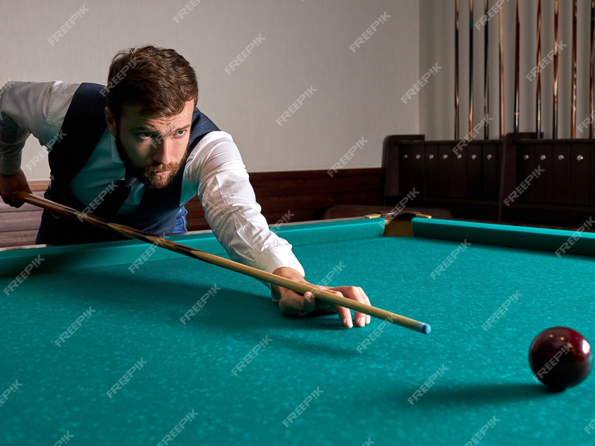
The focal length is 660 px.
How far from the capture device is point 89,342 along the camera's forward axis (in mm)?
1112

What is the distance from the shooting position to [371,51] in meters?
5.03

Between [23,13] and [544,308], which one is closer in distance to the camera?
[544,308]

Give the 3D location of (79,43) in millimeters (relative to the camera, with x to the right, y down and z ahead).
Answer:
(-1261, -1040, 3761)

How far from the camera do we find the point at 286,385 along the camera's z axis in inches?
35.0

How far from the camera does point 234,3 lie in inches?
171

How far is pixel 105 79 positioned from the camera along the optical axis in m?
3.90

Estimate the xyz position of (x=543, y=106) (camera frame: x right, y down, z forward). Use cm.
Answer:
(167, -79, 452)

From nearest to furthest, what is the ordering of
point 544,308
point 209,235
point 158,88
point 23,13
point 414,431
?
point 414,431
point 544,308
point 158,88
point 209,235
point 23,13

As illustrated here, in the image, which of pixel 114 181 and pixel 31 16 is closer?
pixel 114 181

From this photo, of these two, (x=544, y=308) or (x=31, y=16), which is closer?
(x=544, y=308)

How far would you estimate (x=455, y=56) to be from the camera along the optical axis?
4.85m

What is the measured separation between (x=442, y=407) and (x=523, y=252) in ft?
3.99

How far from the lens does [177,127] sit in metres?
1.73

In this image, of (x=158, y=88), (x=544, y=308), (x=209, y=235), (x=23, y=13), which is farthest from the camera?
(x=23, y=13)

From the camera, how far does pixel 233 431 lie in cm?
74

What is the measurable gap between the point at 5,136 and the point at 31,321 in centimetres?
129

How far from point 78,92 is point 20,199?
0.64 meters

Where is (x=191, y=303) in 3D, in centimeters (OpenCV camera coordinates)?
(-22, 17, 138)

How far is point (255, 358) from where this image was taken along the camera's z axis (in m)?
1.01

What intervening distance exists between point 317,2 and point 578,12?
173cm

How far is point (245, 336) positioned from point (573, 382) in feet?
1.75

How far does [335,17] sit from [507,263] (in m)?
3.47
